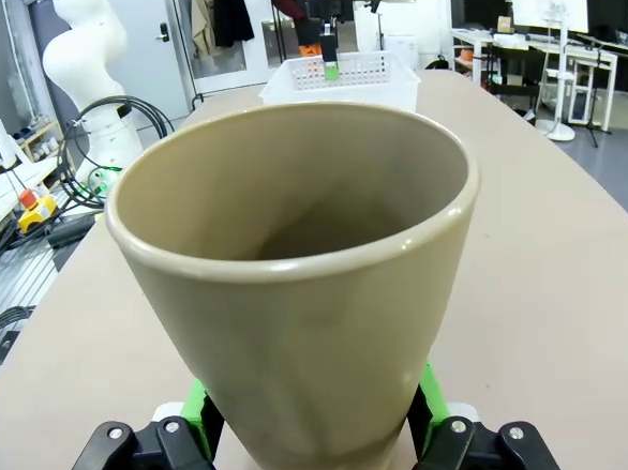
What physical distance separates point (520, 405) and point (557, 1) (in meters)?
2.988

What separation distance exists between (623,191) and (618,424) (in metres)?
2.447

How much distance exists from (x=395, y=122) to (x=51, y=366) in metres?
0.298

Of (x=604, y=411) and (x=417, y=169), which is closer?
(x=417, y=169)

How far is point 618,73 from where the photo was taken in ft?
10.685

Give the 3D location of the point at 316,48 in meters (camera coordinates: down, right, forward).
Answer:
(-1.595, 0.021, 3.075)

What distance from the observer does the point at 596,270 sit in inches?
9.93

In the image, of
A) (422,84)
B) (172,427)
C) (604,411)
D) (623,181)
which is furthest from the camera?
(623,181)

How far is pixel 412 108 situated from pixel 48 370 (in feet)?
1.593

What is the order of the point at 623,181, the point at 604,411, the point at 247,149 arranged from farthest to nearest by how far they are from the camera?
1. the point at 623,181
2. the point at 604,411
3. the point at 247,149

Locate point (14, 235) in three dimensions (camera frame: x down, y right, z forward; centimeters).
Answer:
(-1.0, -66.2, 68.2)

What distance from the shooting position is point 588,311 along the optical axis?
0.223 metres

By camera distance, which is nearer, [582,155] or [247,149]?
[247,149]

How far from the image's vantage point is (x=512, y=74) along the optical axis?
7.911 feet

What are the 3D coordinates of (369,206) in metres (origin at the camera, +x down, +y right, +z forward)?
(-0.009, 0.018, 0.123)

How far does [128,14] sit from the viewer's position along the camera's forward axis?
10.481 ft

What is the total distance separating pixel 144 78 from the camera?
11.817ft

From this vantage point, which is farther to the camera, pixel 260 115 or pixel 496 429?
pixel 496 429

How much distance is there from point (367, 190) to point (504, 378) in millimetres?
155

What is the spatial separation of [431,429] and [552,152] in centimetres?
45.8

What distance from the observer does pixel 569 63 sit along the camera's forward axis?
235.3 centimetres

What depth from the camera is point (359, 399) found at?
0.083m

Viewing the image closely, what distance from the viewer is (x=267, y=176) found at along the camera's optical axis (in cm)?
12.4
